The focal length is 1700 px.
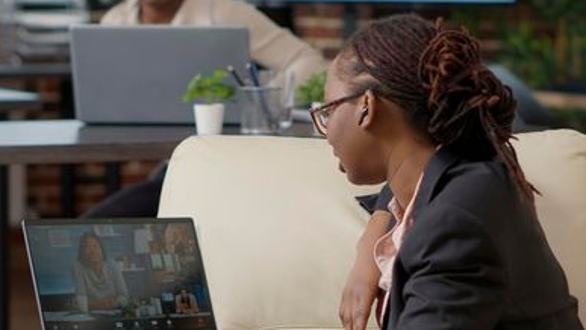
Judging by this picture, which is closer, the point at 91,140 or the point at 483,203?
the point at 483,203

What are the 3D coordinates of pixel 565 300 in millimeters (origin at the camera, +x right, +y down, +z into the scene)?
(376, 187, 2350)

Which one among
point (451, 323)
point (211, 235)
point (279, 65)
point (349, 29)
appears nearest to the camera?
point (451, 323)

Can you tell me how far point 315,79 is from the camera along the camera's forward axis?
3.90 m

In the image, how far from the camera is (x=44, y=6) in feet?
24.0

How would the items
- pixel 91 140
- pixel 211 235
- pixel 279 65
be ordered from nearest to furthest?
pixel 211 235 → pixel 91 140 → pixel 279 65

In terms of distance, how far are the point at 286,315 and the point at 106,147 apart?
3.02 ft

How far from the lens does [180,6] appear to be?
4.60m

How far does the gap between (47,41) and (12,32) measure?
238 mm

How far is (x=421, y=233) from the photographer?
2211 mm

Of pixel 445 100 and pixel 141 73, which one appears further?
pixel 141 73

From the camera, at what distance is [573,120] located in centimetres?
634

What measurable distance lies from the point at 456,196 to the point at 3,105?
2.99 m

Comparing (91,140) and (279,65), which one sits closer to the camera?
(91,140)

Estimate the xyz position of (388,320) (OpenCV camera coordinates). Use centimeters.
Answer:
(13, 21, 234)

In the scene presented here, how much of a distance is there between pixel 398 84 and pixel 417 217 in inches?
7.9

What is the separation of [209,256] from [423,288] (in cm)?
79

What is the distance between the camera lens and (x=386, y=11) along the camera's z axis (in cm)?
651

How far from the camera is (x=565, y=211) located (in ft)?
9.17

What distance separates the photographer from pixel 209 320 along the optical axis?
109 inches

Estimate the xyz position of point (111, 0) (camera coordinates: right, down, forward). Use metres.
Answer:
(-0.79, -0.71, 7.34)

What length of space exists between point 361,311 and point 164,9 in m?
2.10

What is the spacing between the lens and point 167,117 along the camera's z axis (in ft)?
13.1
